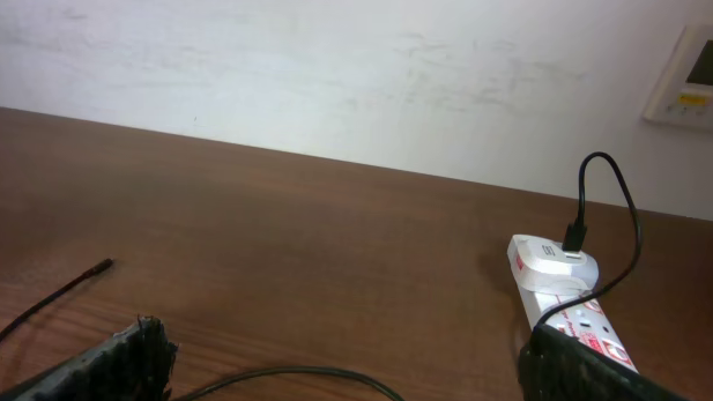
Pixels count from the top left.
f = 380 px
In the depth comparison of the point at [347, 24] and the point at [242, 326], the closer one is the point at [242, 326].
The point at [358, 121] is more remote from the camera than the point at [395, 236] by 0.148 m.
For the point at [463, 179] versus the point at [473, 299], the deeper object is the point at [463, 179].
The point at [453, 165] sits 0.619 m from the camera.
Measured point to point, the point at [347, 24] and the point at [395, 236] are 0.315 m apart.
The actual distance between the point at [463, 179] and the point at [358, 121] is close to 0.199 m.
